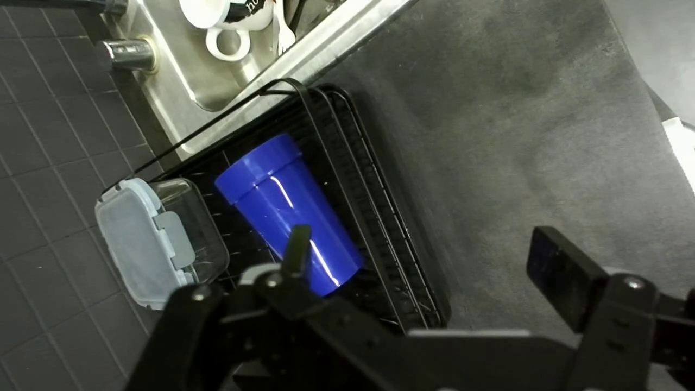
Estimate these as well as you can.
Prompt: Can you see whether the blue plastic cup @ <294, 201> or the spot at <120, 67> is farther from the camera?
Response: My answer is the spot at <120, 67>.

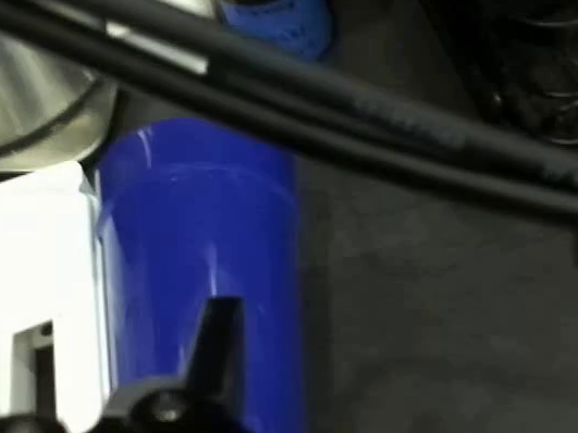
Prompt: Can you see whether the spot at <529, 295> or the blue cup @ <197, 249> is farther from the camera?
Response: My answer is the spot at <529, 295>.

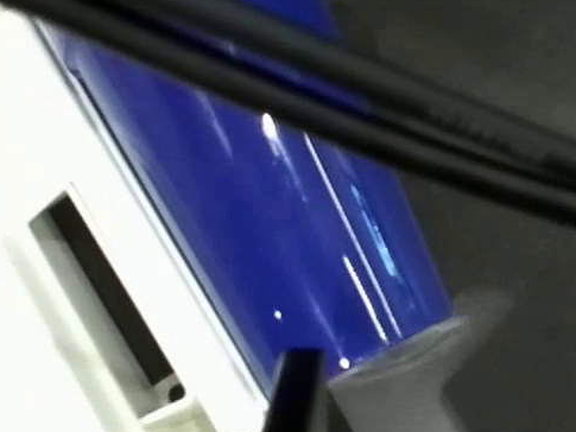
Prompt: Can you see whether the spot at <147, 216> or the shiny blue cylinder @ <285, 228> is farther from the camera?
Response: My answer is the spot at <147, 216>.

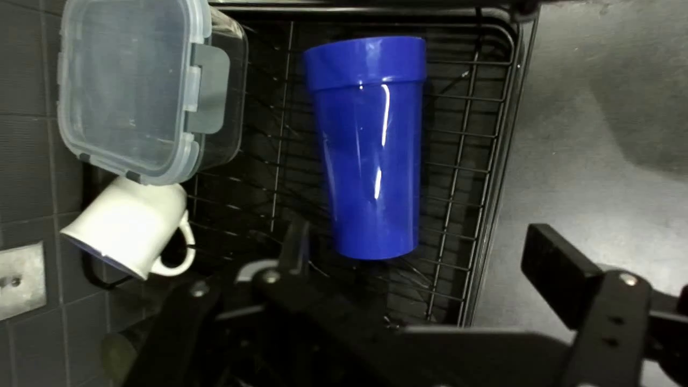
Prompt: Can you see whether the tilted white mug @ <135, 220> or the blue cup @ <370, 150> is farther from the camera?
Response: My answer is the tilted white mug.

